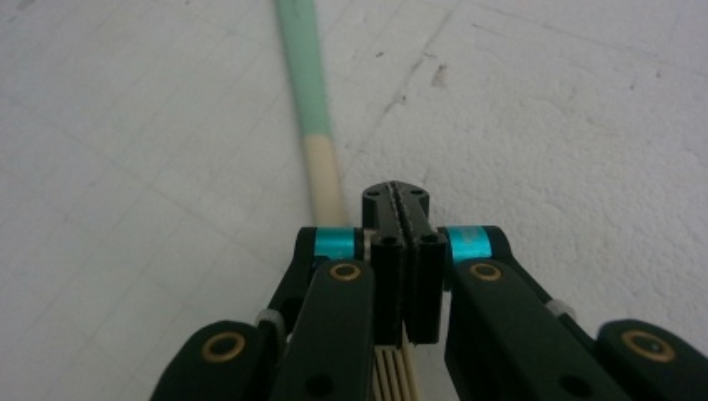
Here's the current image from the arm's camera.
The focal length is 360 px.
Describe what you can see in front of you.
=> My black gripper with blue-green fittings is at the bottom of the view, over a pale, slightly marked surface. A long, thin object, green at the far end and cream nearer to me, stretches away beyond the gripper. Some thin tan strips are visible below the gripper's tips.
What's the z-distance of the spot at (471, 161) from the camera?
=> Approx. 4.7 inches.
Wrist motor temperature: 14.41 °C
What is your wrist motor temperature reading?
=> 14.41 °C
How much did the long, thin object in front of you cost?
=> I can't tell from the photo.
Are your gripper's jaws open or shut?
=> My gripper's jaws are shut, or very nearly so.
